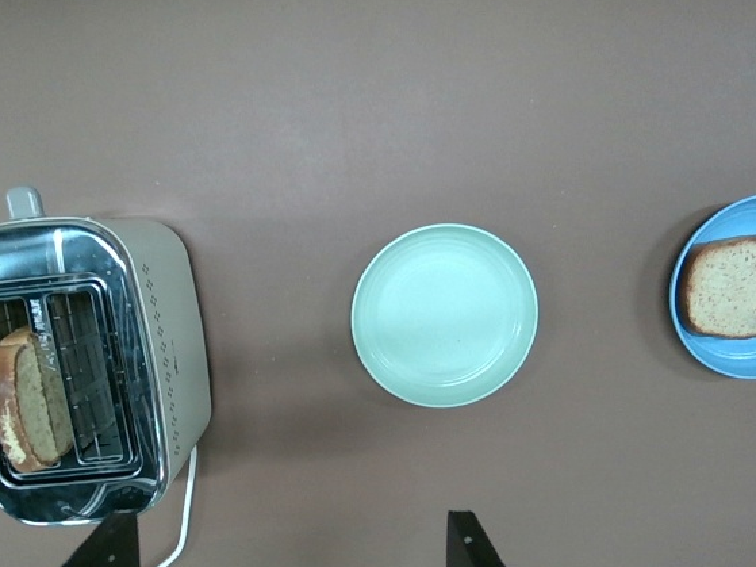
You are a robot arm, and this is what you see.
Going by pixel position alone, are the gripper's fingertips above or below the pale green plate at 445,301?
below
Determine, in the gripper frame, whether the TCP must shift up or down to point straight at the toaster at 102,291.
up
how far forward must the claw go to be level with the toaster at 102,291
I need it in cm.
roughly 23.7 cm
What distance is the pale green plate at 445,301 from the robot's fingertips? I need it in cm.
roughly 44.0 cm
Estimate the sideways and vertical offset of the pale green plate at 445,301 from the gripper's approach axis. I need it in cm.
right 13.8 cm, up 5.1 cm
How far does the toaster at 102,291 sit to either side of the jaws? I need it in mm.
left 160 mm
